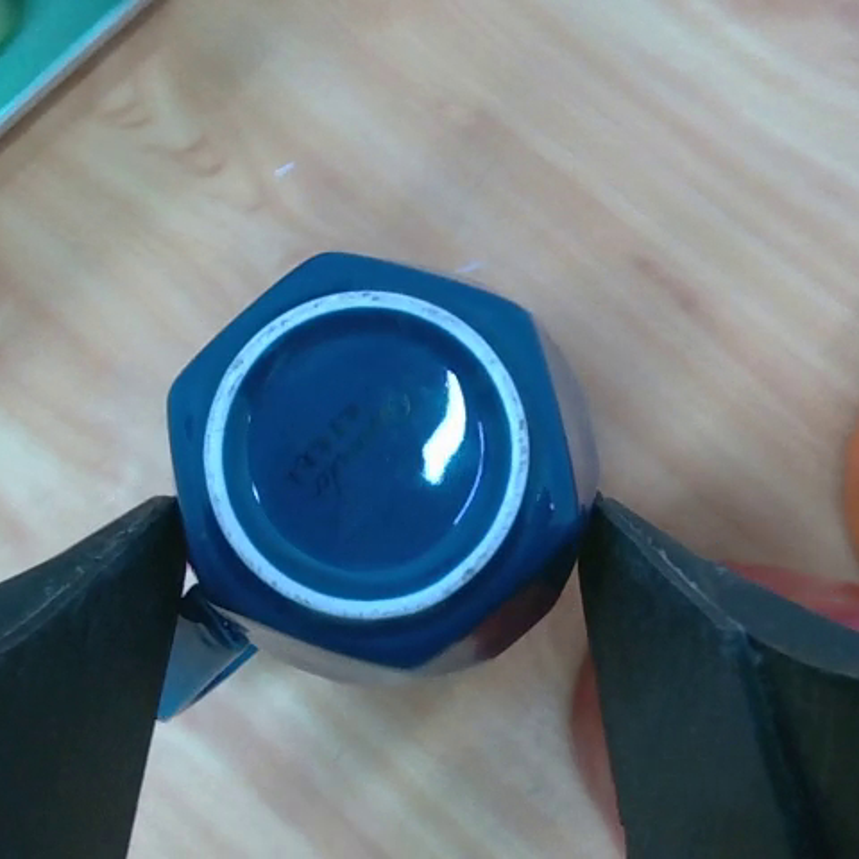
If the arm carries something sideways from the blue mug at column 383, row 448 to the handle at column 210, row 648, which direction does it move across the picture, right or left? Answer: left
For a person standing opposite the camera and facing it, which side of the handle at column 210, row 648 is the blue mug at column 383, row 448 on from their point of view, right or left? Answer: left
